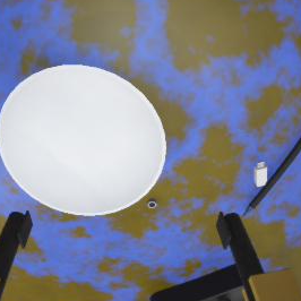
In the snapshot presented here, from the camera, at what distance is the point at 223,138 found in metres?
0.261

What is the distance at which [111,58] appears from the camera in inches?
8.46

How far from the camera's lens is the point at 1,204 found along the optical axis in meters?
0.292

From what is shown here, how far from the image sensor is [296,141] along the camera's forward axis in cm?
27.0

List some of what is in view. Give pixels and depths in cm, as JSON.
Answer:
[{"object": "bowl", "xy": [82, 139], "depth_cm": 24.8}, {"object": "pen", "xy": [282, 167], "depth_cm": 27.7}, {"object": "plug", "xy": [260, 173], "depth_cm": 27.7}]

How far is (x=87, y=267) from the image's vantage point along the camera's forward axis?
14.15 inches

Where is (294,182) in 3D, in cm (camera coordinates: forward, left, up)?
(30.0, -17.9, -4.2)

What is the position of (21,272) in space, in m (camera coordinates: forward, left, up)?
(0.368, 0.202, -0.199)

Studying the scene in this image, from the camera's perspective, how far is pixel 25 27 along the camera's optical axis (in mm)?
194

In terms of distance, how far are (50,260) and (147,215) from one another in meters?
0.170

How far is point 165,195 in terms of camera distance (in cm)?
29.4

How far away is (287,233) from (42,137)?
1.156ft

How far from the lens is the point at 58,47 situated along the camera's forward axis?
20.6 centimetres
